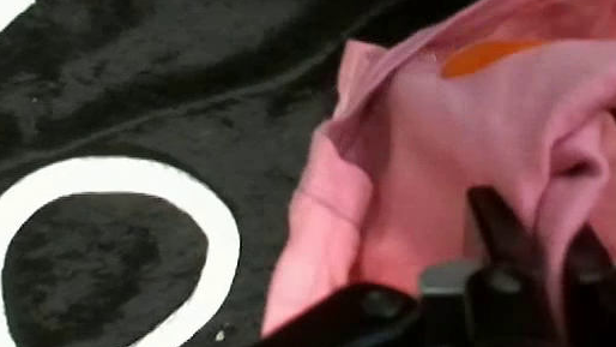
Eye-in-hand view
<question>Camera-to-surface at (13, 0) range in m? A rough figure will do.</question>
<answer>about 0.32 meters</answer>
<question>Camera-to-surface at (515, 288) range in m? A rough figure will do.</question>
<answer>about 0.13 meters</answer>
<question>Camera-to-surface at (294, 4) range in m? A rough figure will do.</question>
<answer>about 0.33 meters</answer>
<question>Camera-to-surface at (107, 191) range in m? A rough figure will do.</question>
<answer>about 0.37 meters</answer>
